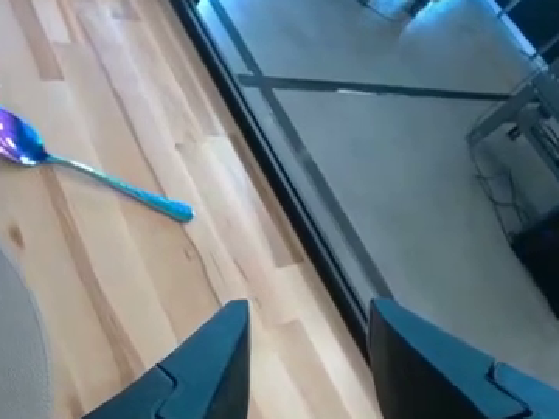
I'm aiming for the blue handle @ (173, 207): left or right from here? Tell me briefly.
My answer: left.
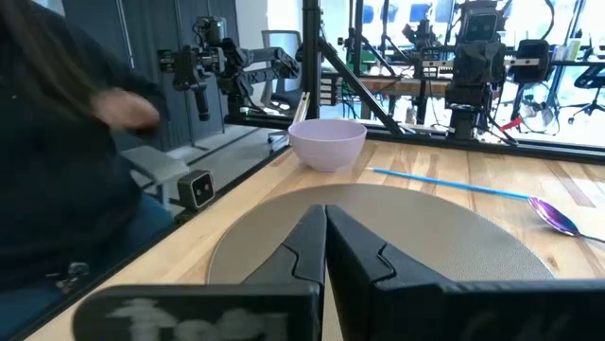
I'm aiming for the spoon @ (558, 221): left or right from here? Tell me briefly.
My answer: right.
